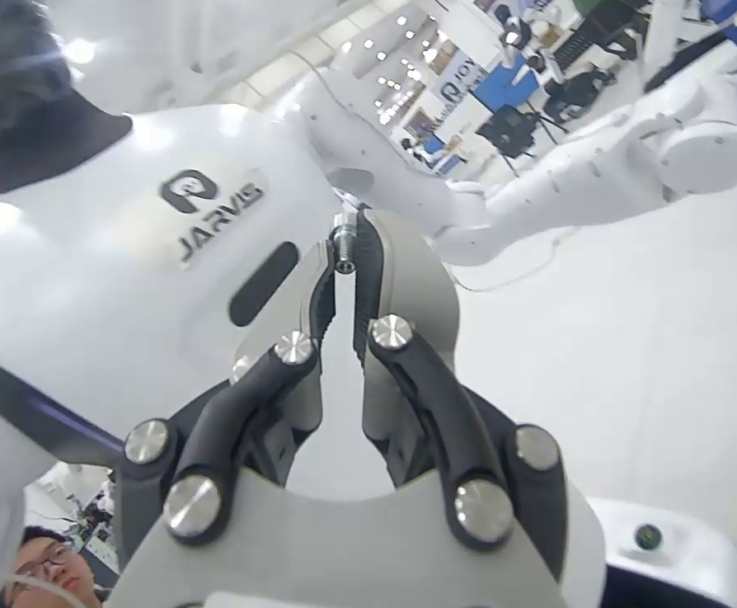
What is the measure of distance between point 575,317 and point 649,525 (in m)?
1.289

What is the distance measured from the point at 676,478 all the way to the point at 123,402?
1.418 meters

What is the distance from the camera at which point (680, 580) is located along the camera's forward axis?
2.357 ft

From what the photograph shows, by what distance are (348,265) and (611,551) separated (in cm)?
98.4

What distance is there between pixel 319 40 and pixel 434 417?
7.075 meters

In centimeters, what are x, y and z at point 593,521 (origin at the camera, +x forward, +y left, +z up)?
(44.1, -22.6, -21.7)

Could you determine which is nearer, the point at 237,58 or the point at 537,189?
the point at 537,189

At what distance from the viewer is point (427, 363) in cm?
8.8

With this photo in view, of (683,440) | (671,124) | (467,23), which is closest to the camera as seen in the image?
(671,124)

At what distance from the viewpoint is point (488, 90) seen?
4586mm

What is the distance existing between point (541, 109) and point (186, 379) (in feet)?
16.990

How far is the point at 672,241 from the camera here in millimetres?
1798

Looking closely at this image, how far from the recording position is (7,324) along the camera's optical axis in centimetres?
20.6

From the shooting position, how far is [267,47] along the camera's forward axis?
5153 mm

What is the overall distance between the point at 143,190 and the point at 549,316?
7.108 feet

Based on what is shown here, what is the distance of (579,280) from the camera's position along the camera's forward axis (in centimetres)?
212.6

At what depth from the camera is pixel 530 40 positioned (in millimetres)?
4160

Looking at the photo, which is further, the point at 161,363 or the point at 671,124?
the point at 671,124

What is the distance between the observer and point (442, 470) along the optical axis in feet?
0.234

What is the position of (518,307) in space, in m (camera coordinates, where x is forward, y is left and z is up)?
(2.373, -0.879, -0.013)

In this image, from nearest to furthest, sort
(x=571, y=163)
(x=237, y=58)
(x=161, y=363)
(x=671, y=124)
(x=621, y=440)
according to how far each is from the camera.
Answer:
(x=161, y=363) → (x=671, y=124) → (x=571, y=163) → (x=621, y=440) → (x=237, y=58)

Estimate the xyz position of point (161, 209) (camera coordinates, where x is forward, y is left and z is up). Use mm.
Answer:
(226, 124, 56)

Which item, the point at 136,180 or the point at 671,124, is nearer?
the point at 136,180
